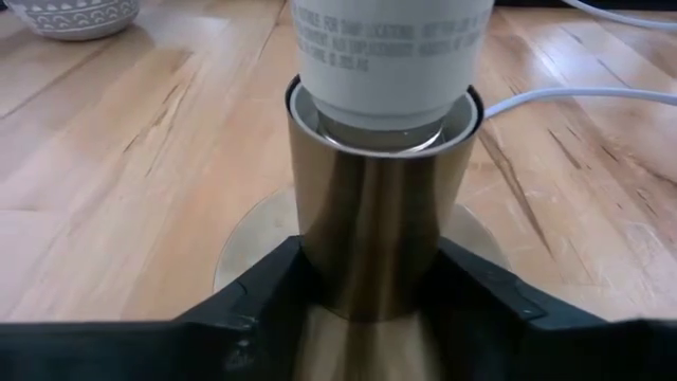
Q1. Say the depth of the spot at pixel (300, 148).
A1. 6.9 cm

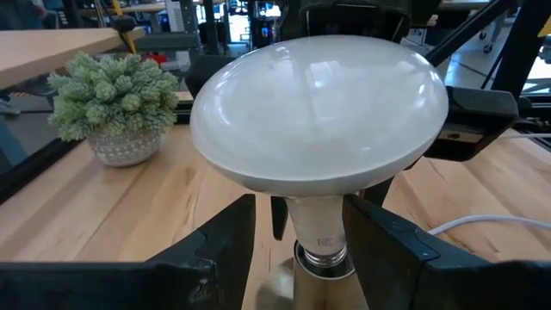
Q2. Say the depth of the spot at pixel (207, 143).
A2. 8.9 cm

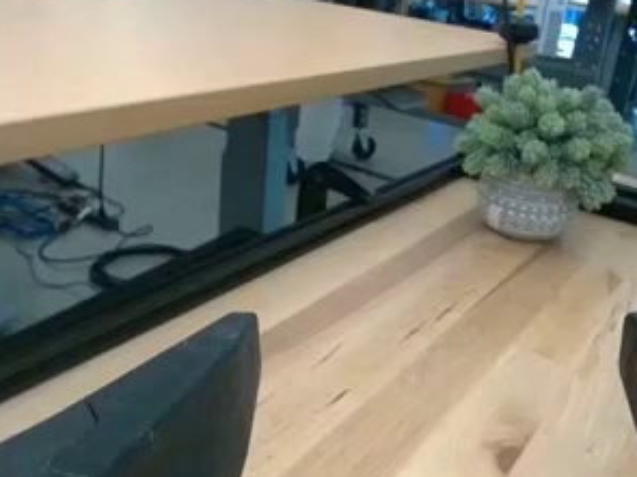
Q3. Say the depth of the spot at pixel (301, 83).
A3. 67.5 cm

